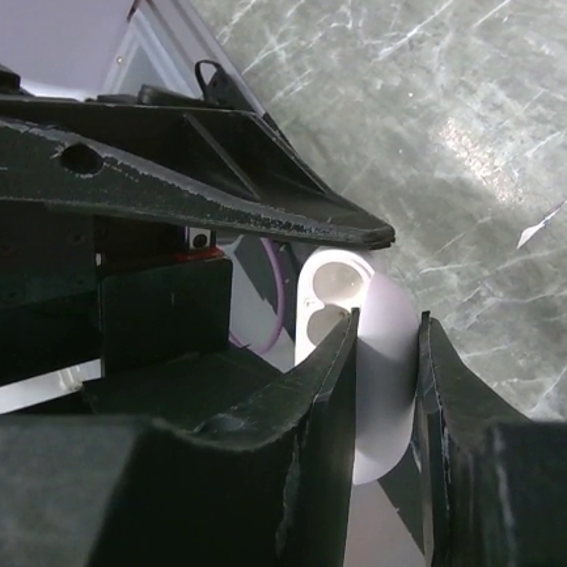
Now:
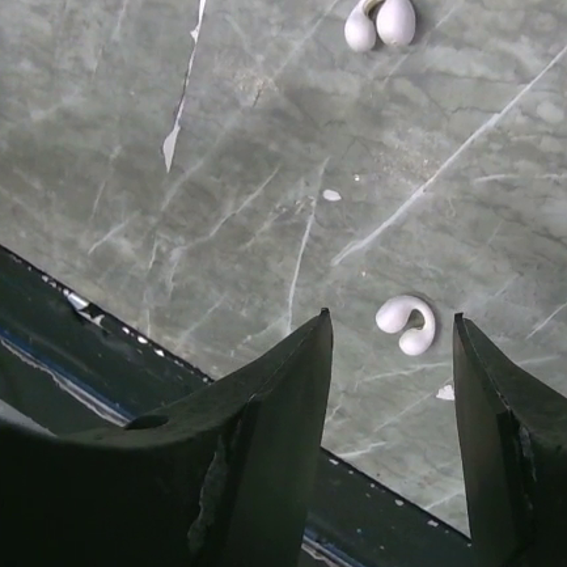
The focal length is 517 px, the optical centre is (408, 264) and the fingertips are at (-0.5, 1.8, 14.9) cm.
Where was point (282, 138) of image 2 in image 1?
out of view
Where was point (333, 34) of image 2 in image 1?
out of view
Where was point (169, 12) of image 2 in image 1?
out of view
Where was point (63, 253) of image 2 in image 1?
[401, 263]
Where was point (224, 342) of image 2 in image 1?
[493, 374]
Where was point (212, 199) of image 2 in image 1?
[541, 279]
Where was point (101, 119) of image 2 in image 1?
[486, 196]
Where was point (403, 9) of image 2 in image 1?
out of view
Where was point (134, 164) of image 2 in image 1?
[494, 233]
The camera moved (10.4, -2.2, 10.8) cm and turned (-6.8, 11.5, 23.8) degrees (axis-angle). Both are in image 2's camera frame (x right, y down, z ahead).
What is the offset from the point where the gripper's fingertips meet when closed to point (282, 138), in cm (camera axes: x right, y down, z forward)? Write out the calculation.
Match in image 1: out of view, so can't triangulate
Depth by eye: about 22.8 cm
Right of the camera = (x - centre x) * depth / focal length = (282 - 408) * 22.8 / 517 = -5.6 cm
Down from the camera = (y - centre y) * depth / focal length = (138 - 264) * 22.8 / 517 = -5.6 cm
Offset = (right, down, depth) - fingertips = (-5.6, -5.6, 22.8) - (-0.5, 1.8, 14.9) = (-5.1, -7.4, 7.9) cm
Between the fingers? no
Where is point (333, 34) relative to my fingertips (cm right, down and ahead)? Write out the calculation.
Match in image 1: out of view, so can't triangulate
Depth by eye: about 20.6 cm
Right of the camera = (x - centre x) * depth / focal length = (333 - 408) * 20.6 / 517 = -3.0 cm
Down from the camera = (y - centre y) * depth / focal length = (34 - 264) * 20.6 / 517 = -9.2 cm
Offset = (right, down, depth) - fingertips = (-3.0, -9.2, 20.6) - (-0.5, 1.8, 14.9) = (-2.5, -11.0, 5.7) cm
Between the fingers? no
